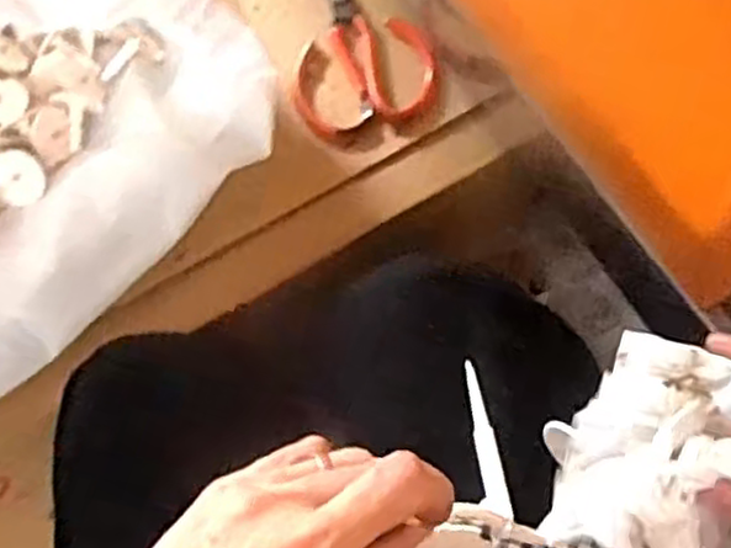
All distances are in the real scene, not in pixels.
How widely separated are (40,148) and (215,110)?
0.430 feet

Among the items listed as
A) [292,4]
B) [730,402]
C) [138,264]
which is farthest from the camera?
[292,4]

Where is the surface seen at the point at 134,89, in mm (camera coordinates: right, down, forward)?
(-163, -132, 689)

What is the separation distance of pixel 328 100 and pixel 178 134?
0.114m

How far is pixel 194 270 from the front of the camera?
2.088 feet

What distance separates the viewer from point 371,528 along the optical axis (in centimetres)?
26.2

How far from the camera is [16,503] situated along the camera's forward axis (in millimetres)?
659

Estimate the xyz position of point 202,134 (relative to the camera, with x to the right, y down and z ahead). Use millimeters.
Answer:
(-106, -92, 627)

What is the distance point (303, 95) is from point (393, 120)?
0.071 m

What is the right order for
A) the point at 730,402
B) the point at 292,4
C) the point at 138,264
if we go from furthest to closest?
the point at 292,4
the point at 138,264
the point at 730,402

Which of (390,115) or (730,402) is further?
(390,115)

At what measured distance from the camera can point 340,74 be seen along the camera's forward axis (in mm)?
672

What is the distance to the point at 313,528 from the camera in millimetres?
258

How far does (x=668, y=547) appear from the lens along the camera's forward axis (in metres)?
0.257

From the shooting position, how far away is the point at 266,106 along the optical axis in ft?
2.069

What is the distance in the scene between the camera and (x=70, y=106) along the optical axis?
670mm

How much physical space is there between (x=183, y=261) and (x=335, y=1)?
0.230 meters

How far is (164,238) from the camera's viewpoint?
2.053ft

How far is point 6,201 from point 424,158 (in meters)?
0.288

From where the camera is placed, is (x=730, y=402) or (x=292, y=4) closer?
(x=730, y=402)

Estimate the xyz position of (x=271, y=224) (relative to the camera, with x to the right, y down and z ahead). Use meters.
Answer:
(-0.064, -0.034, 0.649)

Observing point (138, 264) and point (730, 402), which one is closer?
point (730, 402)

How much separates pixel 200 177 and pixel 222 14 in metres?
0.110
